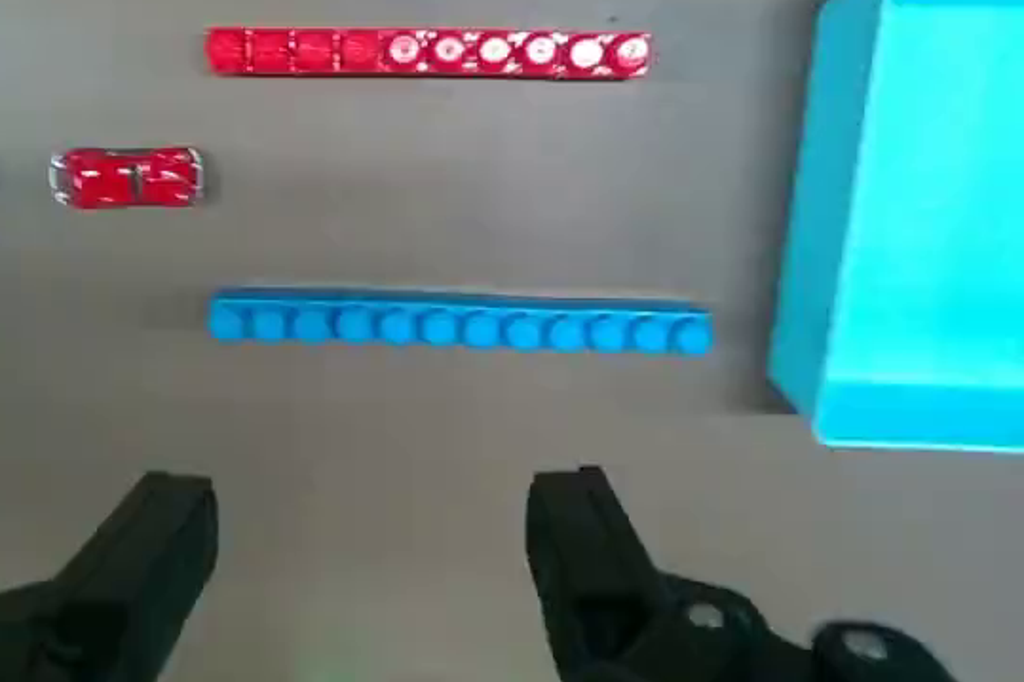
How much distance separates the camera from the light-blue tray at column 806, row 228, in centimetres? 54.0 centimetres.
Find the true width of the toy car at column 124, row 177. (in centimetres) 4.3 centimetres.
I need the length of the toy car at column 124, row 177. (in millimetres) 122 millimetres.
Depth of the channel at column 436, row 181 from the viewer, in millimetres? 571 millimetres.
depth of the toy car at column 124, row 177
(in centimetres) 54.4 centimetres.
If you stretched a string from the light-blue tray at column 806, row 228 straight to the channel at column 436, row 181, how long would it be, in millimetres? 277 millimetres.
